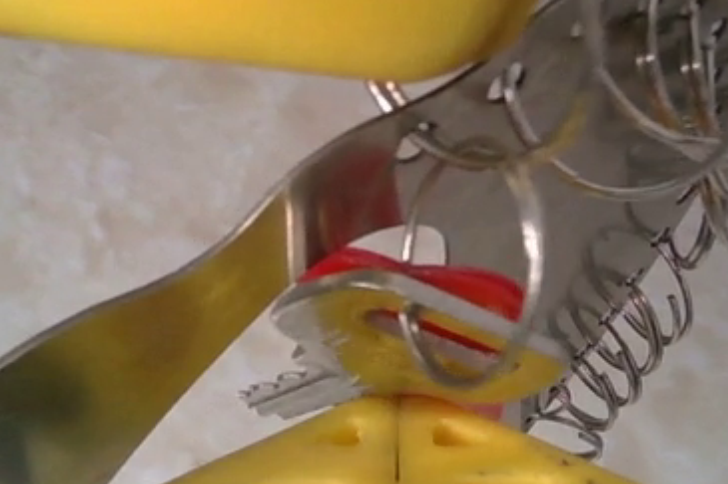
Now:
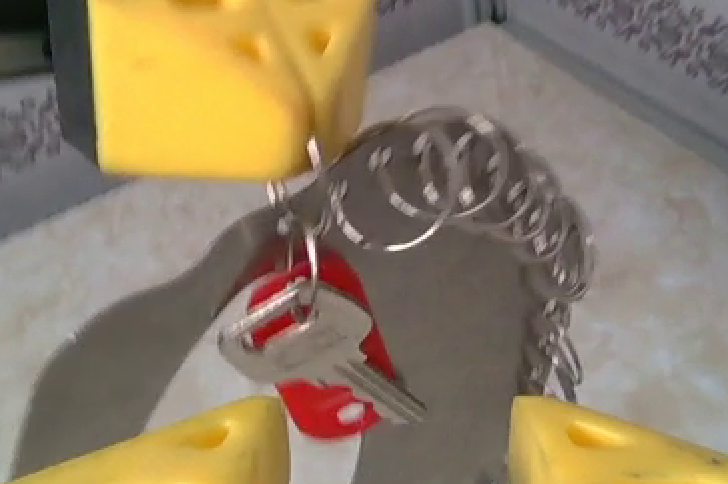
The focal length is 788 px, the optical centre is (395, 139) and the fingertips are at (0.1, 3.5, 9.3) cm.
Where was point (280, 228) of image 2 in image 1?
[402, 148]
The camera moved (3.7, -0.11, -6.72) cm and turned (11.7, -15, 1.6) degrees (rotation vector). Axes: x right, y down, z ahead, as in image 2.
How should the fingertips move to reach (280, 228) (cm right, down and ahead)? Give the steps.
Same point in image 1: (402, 148)
Lens distortion: small
Without the rotation = (402, 148) rotated by (-11.7, 15, -1.6) degrees = (620, 313)
Shift in x = 620 - 280 = 340 px
Pixels from centre = 620 - 395 = 225 px
Depth = (focal length * move right - pixels from centre * move ahead) / shift = (788 * 3.7 - 225 * (-6.72)) / 340 = (2915.6 - (-1512)) / 340 = 4427.6 / 340 = 13.0 cm
Right of the camera = (x - centre x) * depth / focal length = (280 - 395) * 13.0 / 788 = -1.9 cm
Down from the camera = (y - centre y) * depth / focal length = (228 - 139) * 13.0 / 788 = 1.5 cm
From the fingertips = (right, down, depth) - fingertips = (-1.9, 1.5, 13.0) - (0.1, 3.5, 9.3) = (-2.0, -2.0, 3.7) cm
Would the fingertips close on that exact spot? no
